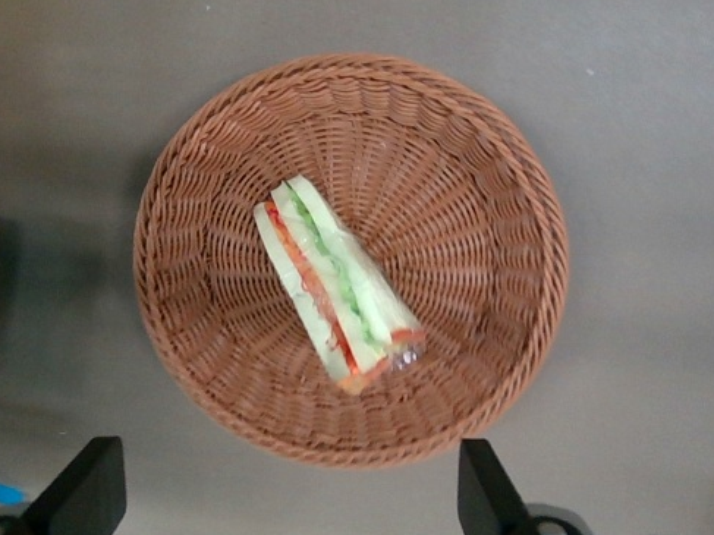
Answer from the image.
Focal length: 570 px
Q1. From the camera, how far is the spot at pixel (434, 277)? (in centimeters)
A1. 42.0 cm.

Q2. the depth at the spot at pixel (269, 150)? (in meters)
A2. 0.404 m.

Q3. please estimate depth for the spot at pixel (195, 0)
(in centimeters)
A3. 39.0 cm.

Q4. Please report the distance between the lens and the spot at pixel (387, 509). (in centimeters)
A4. 50.3 cm.

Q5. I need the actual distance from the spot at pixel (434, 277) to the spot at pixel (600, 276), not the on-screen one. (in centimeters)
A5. 12.7 cm.

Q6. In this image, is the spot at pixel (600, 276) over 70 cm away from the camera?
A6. No.

